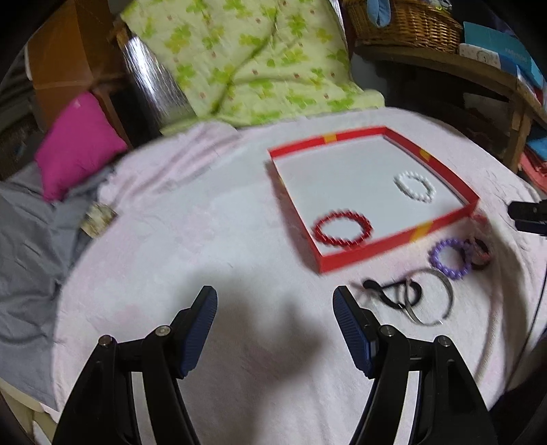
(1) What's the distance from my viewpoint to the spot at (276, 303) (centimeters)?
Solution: 20.5
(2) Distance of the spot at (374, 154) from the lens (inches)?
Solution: 13.2
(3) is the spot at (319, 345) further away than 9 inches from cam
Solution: no
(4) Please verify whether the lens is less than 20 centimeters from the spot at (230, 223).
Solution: no
